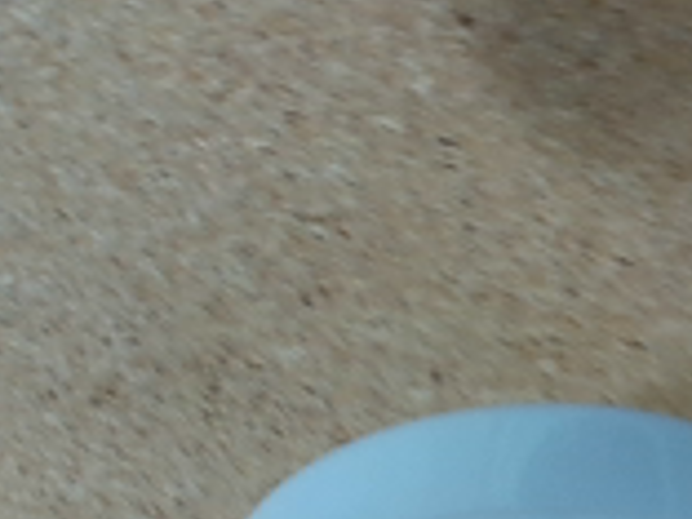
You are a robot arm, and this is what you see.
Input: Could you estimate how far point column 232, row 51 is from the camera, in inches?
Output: 9.3 in
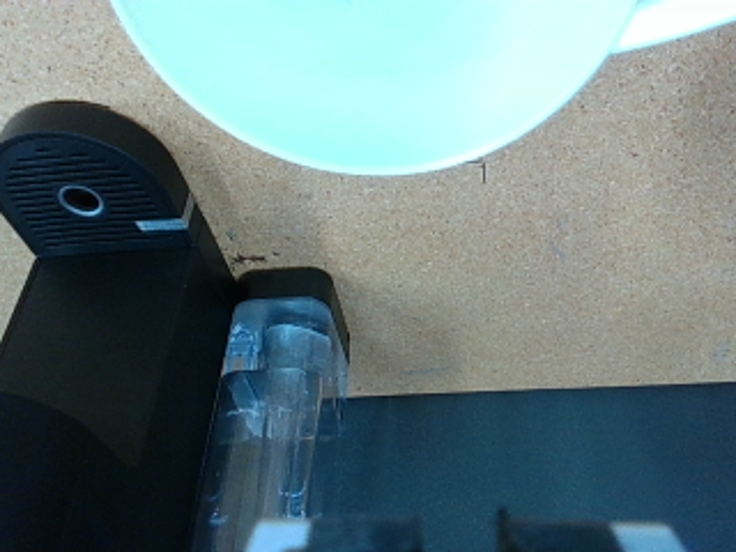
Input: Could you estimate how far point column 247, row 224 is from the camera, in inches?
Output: 20.4 in
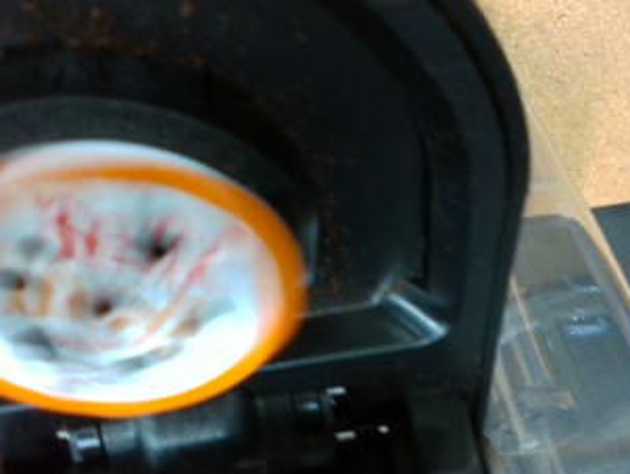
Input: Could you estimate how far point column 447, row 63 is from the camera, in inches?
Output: 2.8 in
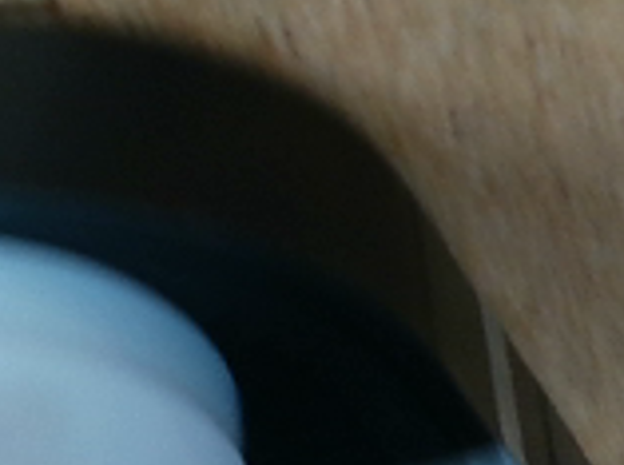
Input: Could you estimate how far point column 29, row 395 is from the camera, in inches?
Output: 4.6 in
